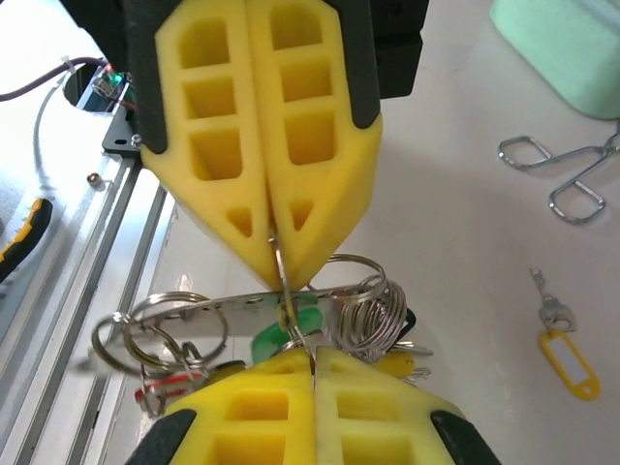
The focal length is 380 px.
[request] Seen from the wrist camera, if the arm fetches the key @ (556, 315) and brings it back to the gripper's starting point, is the trip back a move to the left?
[reply] yes
[request] If the image were rotated by two quarter turns, would the key @ (556, 315) sit on the left or right?
[reply] left
